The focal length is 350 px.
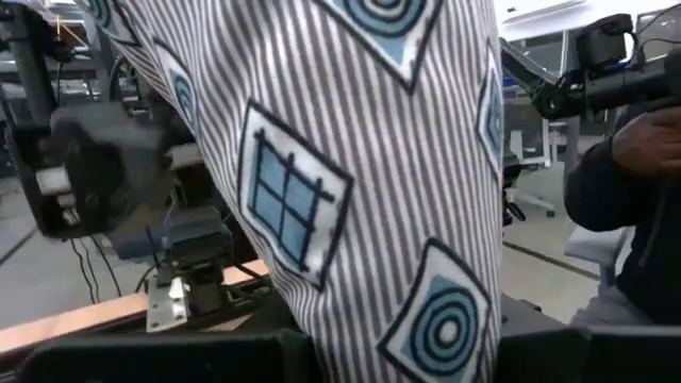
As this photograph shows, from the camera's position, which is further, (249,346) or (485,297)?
(485,297)

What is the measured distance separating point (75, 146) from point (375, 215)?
0.17 metres

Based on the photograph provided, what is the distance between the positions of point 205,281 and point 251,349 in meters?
0.54

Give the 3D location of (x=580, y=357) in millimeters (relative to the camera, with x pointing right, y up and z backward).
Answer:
(26, -18, -37)

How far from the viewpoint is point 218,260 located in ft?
1.69

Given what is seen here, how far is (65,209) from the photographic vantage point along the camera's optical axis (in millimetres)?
175

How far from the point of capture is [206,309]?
51.5 cm

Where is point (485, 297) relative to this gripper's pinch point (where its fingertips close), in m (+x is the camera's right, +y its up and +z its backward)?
(0.014, 0.002, 0.052)

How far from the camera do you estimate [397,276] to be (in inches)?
2.13

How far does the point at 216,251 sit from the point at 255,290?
10.1cm

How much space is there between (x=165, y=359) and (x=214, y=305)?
538 millimetres

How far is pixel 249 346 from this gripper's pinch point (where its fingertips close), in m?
0.08

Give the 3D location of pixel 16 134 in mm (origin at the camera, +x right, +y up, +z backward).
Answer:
(-160, 30, -167)

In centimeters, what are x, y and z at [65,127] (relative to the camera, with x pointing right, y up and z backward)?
(-13.2, 3.3, -16.1)

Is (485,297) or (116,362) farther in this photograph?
(485,297)

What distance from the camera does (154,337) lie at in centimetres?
3.5

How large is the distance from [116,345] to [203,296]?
531 millimetres

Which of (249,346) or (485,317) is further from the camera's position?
(485,317)

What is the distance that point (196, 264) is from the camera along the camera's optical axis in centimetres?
49.9

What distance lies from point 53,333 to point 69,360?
2.100 ft

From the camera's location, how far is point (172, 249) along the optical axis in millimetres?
466

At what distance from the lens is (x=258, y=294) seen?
1.791 feet

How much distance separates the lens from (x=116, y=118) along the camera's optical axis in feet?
0.57
